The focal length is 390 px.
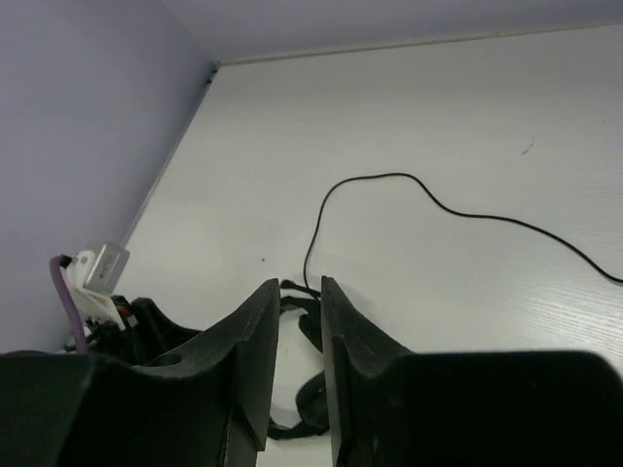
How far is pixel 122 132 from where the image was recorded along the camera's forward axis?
2.480 feet

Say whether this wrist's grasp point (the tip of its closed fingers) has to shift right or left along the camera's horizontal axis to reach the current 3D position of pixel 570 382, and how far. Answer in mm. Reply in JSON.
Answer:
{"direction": "right", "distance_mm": 27}

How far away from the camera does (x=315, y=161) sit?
600 mm

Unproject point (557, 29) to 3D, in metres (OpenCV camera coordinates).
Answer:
(0.328, -0.278, 0.512)

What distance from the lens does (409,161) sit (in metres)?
0.520

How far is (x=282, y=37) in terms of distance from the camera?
73.4cm

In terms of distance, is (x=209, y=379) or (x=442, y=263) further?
(x=442, y=263)

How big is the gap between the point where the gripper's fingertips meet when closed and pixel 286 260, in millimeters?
399

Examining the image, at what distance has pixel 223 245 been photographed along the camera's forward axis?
2.024 feet

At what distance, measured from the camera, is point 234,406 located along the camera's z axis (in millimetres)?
80

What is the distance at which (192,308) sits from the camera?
0.593 m

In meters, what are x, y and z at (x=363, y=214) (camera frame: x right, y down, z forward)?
(0.067, -0.029, 0.519)

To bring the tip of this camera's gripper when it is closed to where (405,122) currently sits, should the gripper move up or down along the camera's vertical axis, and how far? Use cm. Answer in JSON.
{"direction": "up", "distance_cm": 18.4}

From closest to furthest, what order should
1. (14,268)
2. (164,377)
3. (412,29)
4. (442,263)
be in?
(164,377) → (442,263) → (412,29) → (14,268)

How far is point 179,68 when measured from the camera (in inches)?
32.49

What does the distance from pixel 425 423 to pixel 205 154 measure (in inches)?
29.90

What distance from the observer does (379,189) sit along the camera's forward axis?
525 mm

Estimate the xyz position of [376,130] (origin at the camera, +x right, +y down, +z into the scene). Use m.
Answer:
(0.093, -0.157, 0.570)

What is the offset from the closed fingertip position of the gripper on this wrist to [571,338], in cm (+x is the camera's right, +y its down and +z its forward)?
(24.6, 7.6, 20.5)

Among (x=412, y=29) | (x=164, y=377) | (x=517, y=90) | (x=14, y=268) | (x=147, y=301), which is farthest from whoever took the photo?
(x=14, y=268)

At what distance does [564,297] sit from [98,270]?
1.389 feet

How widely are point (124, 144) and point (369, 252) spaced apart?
0.564 meters

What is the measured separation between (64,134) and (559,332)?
79.5 centimetres

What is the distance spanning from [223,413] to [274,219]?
521mm

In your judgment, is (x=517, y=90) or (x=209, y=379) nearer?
(x=209, y=379)

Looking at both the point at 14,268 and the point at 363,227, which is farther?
the point at 14,268

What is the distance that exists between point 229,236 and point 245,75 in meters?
0.379
